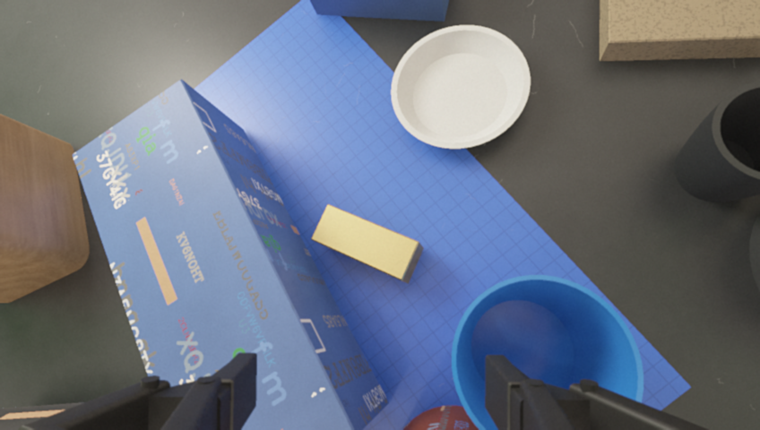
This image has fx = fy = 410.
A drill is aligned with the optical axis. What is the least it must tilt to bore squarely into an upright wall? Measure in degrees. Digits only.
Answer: 71
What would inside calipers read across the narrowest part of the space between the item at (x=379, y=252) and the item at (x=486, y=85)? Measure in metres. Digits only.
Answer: 0.059
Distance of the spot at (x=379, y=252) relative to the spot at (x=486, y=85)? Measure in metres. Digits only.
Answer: 0.129
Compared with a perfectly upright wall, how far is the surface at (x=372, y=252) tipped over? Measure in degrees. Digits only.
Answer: 90
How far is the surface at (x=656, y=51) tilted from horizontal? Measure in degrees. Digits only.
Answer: 90
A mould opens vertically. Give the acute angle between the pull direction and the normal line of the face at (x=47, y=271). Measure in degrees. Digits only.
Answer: 90
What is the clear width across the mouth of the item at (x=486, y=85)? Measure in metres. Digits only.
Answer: 0.078
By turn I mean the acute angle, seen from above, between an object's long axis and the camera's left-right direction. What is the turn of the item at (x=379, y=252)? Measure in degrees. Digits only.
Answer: 25
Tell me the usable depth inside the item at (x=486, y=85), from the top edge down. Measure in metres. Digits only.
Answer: 0.012
